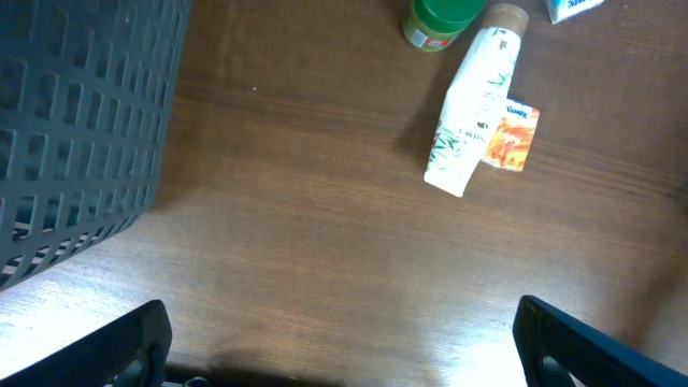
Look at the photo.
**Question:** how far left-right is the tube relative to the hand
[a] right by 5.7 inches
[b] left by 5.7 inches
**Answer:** a

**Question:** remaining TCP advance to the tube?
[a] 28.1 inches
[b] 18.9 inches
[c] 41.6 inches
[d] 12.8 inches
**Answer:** d

